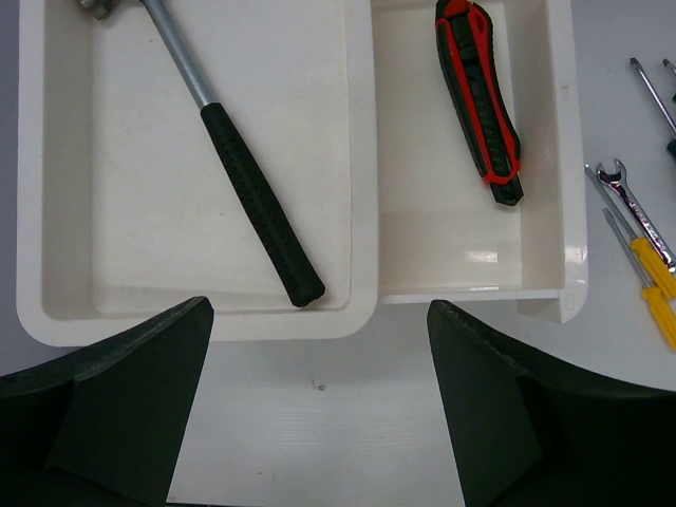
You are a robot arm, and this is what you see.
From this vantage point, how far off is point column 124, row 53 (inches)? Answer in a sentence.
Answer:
In this image, the depth of point column 124, row 53 is roughly 10.2 inches.
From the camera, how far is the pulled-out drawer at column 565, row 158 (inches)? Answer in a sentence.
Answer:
The scene depth at the pulled-out drawer at column 565, row 158 is 9.5 inches.
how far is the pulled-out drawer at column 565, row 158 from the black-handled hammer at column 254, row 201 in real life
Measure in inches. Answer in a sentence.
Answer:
The actual distance between the black-handled hammer at column 254, row 201 and the pulled-out drawer at column 565, row 158 is close to 7.2 inches.
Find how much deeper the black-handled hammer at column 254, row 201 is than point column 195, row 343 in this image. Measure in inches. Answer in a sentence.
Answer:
Depth-wise, the black-handled hammer at column 254, row 201 exceeds point column 195, row 343 by 3.8 inches.
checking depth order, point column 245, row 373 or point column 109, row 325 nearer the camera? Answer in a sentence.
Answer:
Of point column 245, row 373 and point column 109, row 325, the camera is closer to point column 109, row 325.
